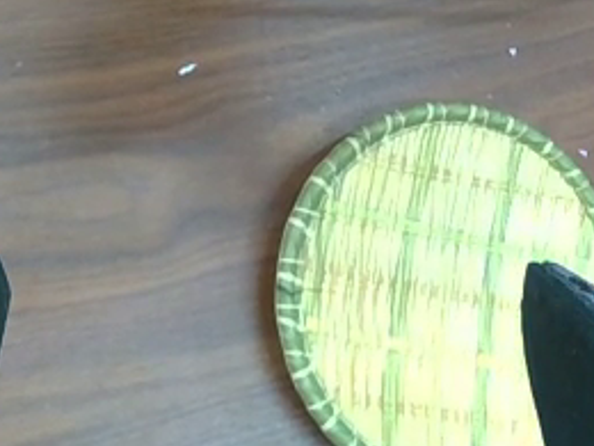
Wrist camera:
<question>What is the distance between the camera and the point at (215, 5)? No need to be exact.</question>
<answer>Along the camera's viewing axis, the point at (215, 5) is 41 cm out.</answer>
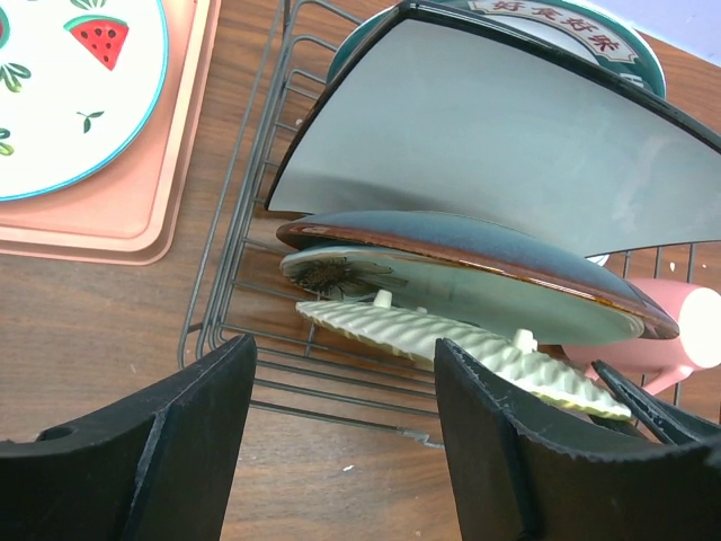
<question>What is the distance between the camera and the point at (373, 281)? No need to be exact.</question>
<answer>Along the camera's viewing axis, the point at (373, 281) is 22 cm out.</answer>
